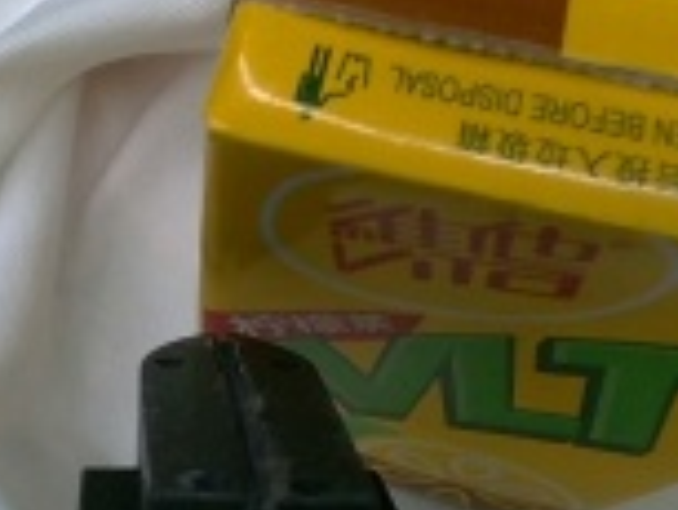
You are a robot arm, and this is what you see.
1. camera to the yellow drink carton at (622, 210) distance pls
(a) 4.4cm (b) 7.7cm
(b)
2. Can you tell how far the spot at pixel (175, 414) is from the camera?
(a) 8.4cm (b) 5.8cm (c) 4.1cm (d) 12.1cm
(a)
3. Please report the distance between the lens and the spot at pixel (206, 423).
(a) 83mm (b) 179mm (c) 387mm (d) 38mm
(a)
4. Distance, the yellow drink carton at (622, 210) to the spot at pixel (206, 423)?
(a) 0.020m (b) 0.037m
(b)
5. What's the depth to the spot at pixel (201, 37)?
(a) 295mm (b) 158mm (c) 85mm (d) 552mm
(b)
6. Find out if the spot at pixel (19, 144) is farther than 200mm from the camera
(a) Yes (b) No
(b)
